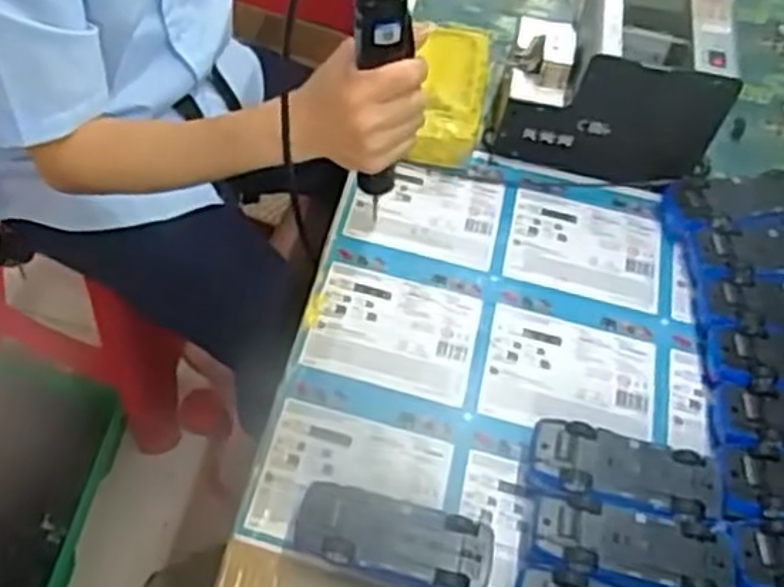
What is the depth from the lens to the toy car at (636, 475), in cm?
62.5
